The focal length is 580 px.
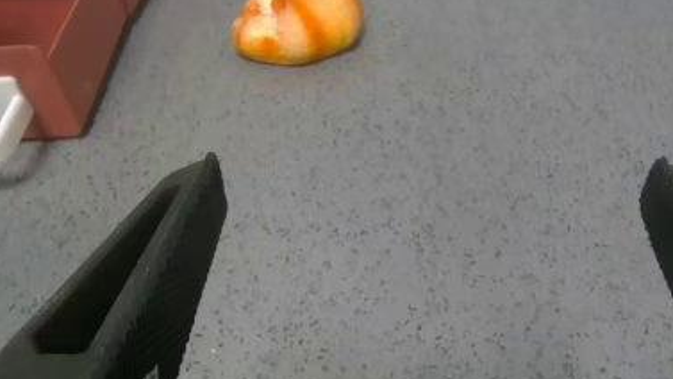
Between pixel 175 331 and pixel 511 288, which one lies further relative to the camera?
pixel 511 288

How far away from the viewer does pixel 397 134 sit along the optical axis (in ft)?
1.287

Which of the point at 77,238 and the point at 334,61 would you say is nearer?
the point at 77,238

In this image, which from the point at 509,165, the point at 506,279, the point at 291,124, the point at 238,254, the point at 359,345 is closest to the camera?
the point at 359,345

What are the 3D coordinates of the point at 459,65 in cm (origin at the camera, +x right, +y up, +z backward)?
(9.7, 9.7, -44.9)

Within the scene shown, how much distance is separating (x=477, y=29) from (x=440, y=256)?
0.248m

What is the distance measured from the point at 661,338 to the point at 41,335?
283 millimetres

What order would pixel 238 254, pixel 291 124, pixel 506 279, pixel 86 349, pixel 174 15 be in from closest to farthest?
1. pixel 86 349
2. pixel 506 279
3. pixel 238 254
4. pixel 291 124
5. pixel 174 15

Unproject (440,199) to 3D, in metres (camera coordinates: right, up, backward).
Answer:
(0.063, -0.006, -0.348)

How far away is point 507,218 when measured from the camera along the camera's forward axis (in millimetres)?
334

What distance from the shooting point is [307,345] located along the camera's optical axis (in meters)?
0.284

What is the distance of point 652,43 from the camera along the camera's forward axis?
18.11 inches

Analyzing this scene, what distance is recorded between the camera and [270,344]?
0.287m

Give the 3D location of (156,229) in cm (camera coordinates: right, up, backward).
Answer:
(-3.1, -0.7, -10.3)

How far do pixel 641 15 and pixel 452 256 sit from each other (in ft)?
1.092

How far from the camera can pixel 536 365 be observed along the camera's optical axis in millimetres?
267

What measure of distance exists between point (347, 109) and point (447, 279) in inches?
6.25

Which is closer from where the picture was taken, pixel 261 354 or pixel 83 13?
pixel 261 354

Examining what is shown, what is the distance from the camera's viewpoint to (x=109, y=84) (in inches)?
17.81

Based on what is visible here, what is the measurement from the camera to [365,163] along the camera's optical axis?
375 millimetres

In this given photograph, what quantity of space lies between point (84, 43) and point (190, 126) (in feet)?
0.328

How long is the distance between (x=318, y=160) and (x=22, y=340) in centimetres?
30.3

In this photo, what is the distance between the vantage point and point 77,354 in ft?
0.252
